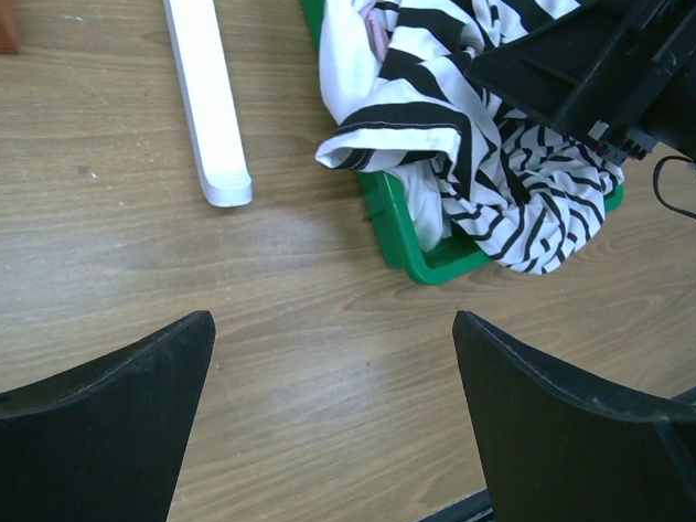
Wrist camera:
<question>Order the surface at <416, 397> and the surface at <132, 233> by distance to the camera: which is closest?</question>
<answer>the surface at <132, 233></answer>
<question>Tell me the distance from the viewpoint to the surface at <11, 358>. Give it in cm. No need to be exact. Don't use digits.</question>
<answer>twenty-five centimetres</answer>
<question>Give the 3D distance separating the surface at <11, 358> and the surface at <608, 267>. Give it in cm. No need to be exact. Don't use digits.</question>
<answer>fifty-four centimetres</answer>
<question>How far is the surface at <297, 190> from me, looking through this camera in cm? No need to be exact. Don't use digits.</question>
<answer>thirty-three centimetres</answer>
